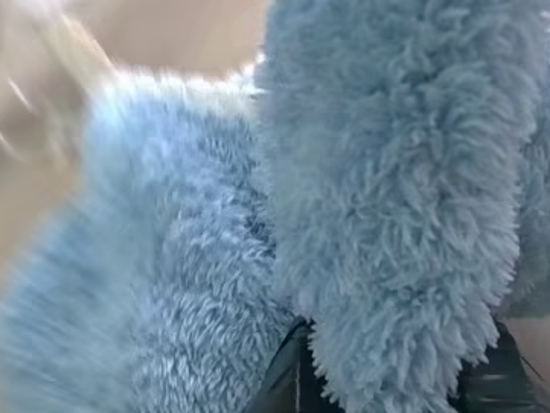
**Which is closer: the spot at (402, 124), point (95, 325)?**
The spot at (402, 124).

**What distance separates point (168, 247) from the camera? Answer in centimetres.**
9.7 centimeters.

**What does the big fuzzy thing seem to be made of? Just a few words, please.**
Soft, fleecy plush fabric

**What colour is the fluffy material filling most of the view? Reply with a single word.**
Blue

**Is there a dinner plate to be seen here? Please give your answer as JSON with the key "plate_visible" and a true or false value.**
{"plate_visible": false}

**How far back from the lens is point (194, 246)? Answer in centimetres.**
9.5 centimeters.

